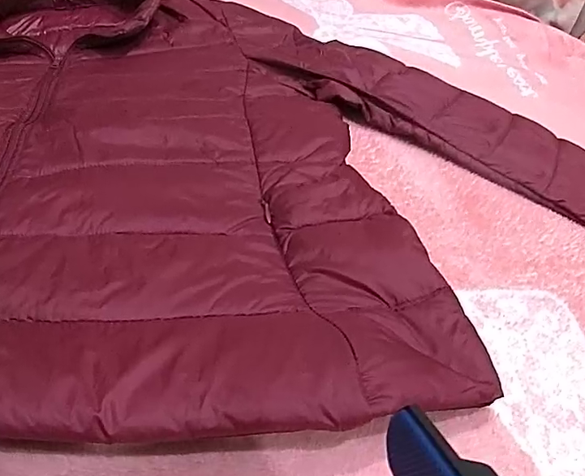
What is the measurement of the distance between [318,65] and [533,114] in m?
0.271

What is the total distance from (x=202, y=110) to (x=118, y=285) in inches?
7.81

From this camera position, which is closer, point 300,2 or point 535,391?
point 535,391

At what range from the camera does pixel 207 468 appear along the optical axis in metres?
0.183

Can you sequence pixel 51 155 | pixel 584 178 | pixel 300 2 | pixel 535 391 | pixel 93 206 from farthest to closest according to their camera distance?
pixel 300 2, pixel 584 178, pixel 51 155, pixel 93 206, pixel 535 391

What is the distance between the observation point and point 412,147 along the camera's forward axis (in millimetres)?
410

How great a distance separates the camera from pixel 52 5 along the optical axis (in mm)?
526

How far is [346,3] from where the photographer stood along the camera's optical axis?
2.316 ft

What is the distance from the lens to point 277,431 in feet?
0.566

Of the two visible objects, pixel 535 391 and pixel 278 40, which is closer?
pixel 535 391

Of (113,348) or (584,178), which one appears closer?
(113,348)

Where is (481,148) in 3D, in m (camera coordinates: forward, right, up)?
(0.416, 0.170, 0.079)

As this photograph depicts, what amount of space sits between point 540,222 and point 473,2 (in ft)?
1.867

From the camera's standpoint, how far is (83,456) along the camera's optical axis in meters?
0.174

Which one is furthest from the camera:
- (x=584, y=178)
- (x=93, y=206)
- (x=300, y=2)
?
(x=300, y=2)

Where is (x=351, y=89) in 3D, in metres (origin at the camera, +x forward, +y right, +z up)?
(0.428, 0.056, 0.130)

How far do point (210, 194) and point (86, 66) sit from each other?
0.850 ft

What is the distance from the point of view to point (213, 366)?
0.184 meters

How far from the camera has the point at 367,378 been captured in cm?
18.8

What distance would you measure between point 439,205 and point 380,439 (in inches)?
7.69

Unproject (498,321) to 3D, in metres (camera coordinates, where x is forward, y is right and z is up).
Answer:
(0.272, 0.123, -0.046)

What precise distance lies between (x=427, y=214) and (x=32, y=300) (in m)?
0.255

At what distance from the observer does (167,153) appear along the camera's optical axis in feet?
1.052
